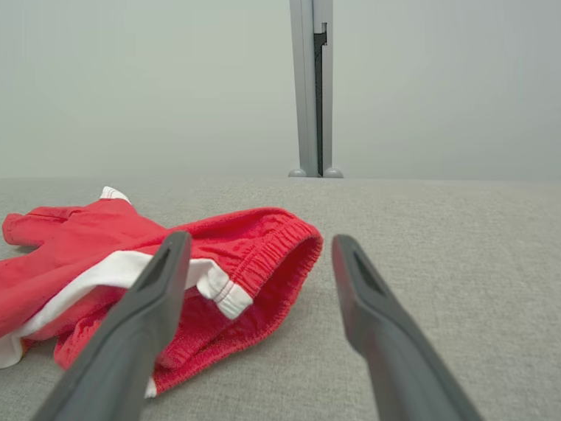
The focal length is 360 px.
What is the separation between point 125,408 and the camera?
61 mm

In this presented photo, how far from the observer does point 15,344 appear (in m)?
0.209

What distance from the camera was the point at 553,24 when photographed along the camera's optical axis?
0.532 m

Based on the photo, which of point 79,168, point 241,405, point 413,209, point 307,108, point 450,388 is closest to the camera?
point 450,388

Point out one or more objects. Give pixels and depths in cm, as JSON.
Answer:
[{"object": "elastic waistband", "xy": [274, 250], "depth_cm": 18.5}]

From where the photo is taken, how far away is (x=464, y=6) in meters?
0.547

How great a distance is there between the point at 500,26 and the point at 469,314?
1.682 ft

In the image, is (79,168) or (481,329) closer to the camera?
(481,329)

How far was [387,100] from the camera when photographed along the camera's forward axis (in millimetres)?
637

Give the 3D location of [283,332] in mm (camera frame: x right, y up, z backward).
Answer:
(2, -75, -221)

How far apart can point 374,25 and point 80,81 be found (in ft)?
1.924

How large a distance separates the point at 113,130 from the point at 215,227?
688mm

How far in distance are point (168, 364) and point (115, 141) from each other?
71.5cm

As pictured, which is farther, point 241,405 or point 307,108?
point 307,108

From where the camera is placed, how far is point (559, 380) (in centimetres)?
18.5

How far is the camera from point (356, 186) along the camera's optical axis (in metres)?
0.396

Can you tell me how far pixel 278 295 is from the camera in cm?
20.8

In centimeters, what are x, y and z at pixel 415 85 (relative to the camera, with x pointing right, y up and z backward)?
(22.4, 20.9, -61.5)
